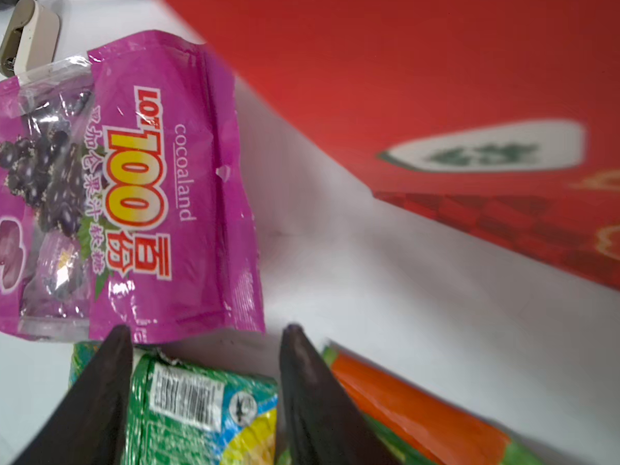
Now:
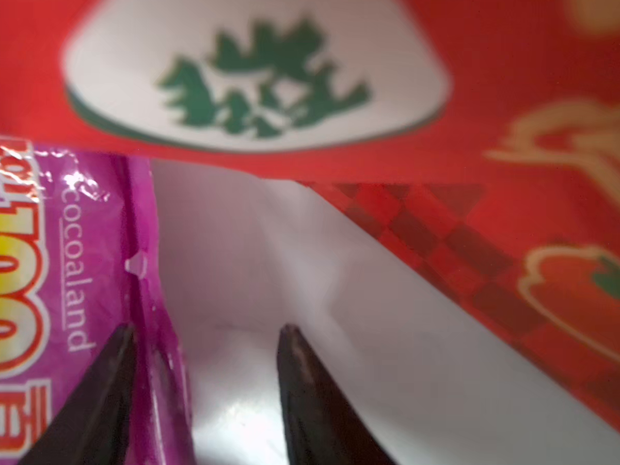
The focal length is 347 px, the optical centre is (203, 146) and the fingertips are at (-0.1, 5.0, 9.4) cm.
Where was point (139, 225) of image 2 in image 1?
[224, 151]
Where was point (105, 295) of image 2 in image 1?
[201, 190]
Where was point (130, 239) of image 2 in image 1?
[217, 160]
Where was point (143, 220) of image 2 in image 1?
[227, 148]
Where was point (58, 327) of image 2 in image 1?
[173, 206]
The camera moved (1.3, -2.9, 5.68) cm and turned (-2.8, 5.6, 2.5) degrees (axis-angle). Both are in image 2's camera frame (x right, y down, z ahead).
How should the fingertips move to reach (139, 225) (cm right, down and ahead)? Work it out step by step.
In image 1: (224, 151)
Lens distortion: small
Corrected for the turn = (224, 151) rotated by (2.8, -5.6, -2.5) degrees = (190, 134)
Disparity in y = 134 - 225 = -91 px
Pixels from centre = 134 - 146 = -12 px
Depth = (focal length * move down - pixels from centre * move ahead) / disparity = (347 * (-2.9) - (-12) * 5.68) / (-91) = (-1006.3 - (-68.16)) / (-91) = -938.14 / (-91) = 10.3 cm
Right of the camera ~ -1.9 cm
Down from the camera ~ 2.2 cm
Offset = (right, down, depth) - fingertips = (-1.9, 2.2, 10.3) - (-0.1, 5.0, 9.4) = (-1.8, -2.8, 0.9) cm
If I closed now, would that point be between the fingertips? no
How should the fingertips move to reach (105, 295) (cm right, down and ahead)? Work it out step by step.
In image 1: (201, 190)
Lens distortion: small
Corrected for the turn = (201, 190) rotated by (2.8, -5.6, -2.5) degrees = (169, 174)
Disparity in y = 174 - 295 = -121 px
Pixels from centre = 174 - 146 = 28 px
Depth = (focal length * move down - pixels from centre * move ahead) / disparity = (347 * (-2.9) - 28 * 5.68) / (-121) = (-1006.3 - 159.04) / (-121) = -1165.34 / (-121) = 9.6 cm
Right of the camera ~ -2.7 cm
Down from the camera ~ 3.9 cm
Offset = (right, down, depth) - fingertips = (-2.7, 3.9, 9.6) - (-0.1, 5.0, 9.4) = (-2.6, -1.1, 0.2) cm
If I closed now, would that point be between the fingertips? maybe
